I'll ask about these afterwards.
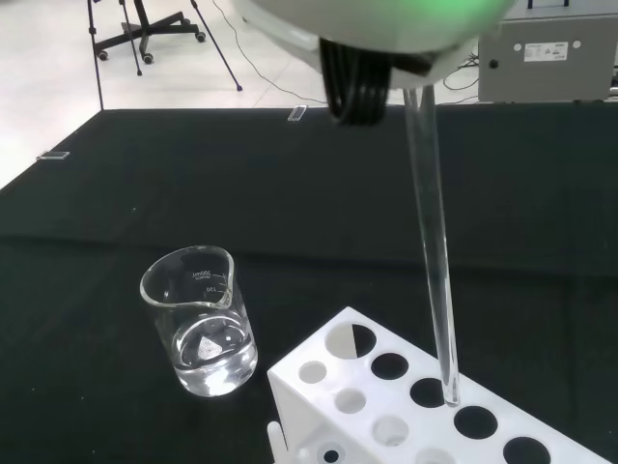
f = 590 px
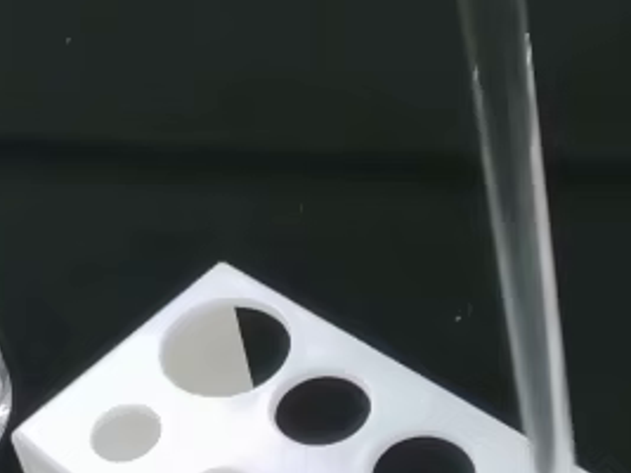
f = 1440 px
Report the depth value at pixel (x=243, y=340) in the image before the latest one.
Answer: 0.449 m
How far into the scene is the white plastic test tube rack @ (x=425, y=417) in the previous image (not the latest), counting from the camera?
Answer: 0.309 m
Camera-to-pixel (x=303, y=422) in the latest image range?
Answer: 0.337 m
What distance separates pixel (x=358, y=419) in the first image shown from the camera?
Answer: 0.315 m
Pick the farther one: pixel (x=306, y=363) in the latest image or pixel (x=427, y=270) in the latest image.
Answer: pixel (x=427, y=270) in the latest image
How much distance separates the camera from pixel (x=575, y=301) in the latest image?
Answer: 0.470 m
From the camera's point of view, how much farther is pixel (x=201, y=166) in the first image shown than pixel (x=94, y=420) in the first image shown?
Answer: 0.312 m
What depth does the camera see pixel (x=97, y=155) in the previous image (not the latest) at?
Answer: 0.840 m
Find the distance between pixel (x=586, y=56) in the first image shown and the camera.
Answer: 2.025 m
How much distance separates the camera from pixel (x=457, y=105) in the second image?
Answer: 0.551 m
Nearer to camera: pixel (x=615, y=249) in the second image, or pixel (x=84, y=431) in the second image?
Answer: pixel (x=84, y=431) in the second image
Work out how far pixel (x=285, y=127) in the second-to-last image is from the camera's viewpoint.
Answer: 0.826 m
